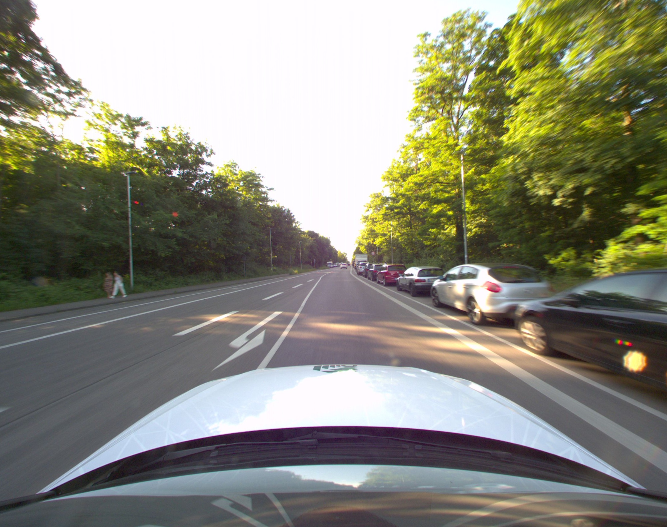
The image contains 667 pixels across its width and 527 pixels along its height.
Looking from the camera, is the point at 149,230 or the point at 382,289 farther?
the point at 149,230

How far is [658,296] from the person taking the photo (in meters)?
2.90

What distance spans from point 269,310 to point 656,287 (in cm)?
849

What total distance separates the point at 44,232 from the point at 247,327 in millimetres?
18230

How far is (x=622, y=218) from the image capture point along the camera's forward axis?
1143 centimetres

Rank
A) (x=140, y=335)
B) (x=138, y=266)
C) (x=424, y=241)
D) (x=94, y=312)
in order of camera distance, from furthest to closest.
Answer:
(x=424, y=241)
(x=138, y=266)
(x=94, y=312)
(x=140, y=335)

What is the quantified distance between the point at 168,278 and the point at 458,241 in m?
24.5

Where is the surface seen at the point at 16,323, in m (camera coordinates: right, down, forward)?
(-11.43, 2.13, 9.64)

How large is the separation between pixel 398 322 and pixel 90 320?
9.96 metres

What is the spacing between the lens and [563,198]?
10448mm

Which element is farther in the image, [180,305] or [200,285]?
[200,285]

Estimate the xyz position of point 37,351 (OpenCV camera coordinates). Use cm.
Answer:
(-577, 169, 523)

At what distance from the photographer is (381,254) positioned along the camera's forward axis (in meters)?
71.2

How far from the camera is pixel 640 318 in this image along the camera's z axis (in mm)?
2914

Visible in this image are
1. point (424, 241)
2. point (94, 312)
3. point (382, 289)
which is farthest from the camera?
point (424, 241)

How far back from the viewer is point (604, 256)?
10.4 metres

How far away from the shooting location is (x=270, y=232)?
56108 millimetres

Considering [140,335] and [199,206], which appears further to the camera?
[199,206]

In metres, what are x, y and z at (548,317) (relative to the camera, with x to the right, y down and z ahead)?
(3.28, 0.81, 4.14)

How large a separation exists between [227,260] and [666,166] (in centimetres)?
3536

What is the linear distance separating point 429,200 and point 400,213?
16.1 meters

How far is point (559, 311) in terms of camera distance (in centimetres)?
400

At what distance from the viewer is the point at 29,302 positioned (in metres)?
13.4
